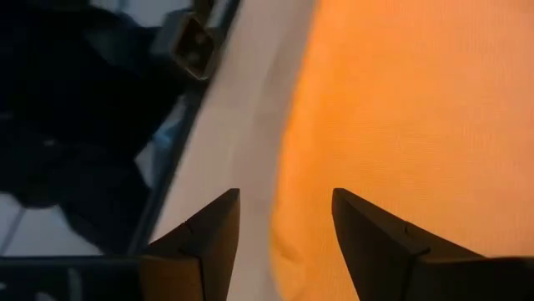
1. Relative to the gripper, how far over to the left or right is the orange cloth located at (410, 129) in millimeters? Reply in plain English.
80 millimetres right, more or less.
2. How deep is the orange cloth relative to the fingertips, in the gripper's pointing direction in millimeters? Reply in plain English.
Estimated 67 millimetres.
